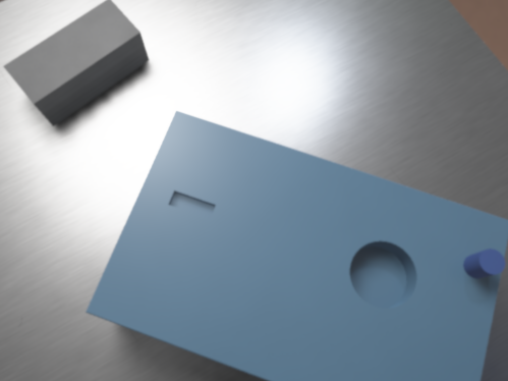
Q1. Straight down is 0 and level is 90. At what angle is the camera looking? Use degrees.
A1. 19

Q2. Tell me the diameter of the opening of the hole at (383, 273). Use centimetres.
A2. 3

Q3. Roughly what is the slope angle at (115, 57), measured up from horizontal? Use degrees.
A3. 90

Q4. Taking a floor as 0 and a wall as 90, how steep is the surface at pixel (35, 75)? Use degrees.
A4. 0

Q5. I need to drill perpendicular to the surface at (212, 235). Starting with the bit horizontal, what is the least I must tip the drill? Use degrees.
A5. 90

